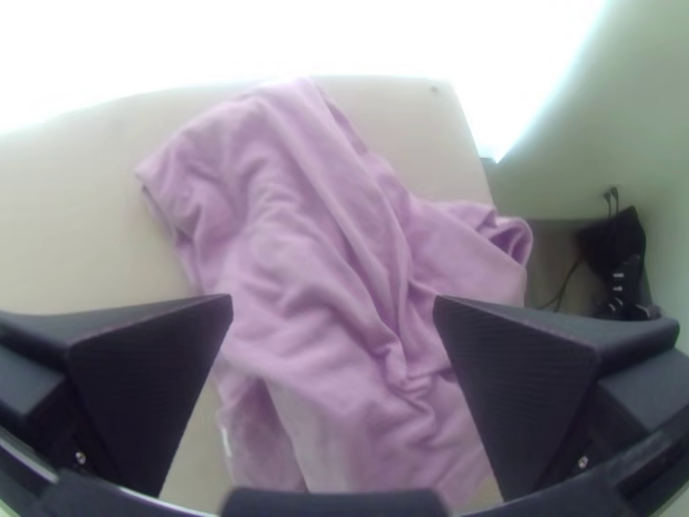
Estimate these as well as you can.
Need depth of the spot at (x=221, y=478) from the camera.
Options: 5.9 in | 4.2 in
5.9 in
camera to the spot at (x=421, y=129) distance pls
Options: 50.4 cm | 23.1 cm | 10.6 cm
23.1 cm
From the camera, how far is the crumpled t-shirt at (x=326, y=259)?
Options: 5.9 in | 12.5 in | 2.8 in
5.9 in
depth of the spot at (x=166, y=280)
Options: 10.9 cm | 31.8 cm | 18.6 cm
18.6 cm
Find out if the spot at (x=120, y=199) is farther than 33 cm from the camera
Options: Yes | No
No
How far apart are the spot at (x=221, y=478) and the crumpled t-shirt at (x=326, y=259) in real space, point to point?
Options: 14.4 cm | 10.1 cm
14.4 cm
